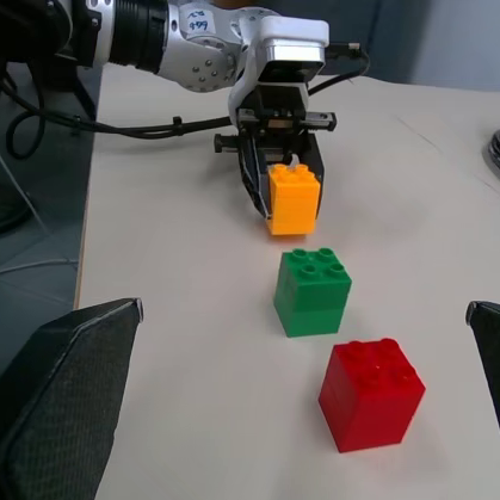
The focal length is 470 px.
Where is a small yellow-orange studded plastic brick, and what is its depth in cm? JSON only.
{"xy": [295, 187], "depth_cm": 30.1}
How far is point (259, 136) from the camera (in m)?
0.341
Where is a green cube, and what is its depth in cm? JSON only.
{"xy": [313, 281], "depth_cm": 23.6}
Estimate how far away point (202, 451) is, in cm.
18.7
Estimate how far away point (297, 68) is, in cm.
31.2
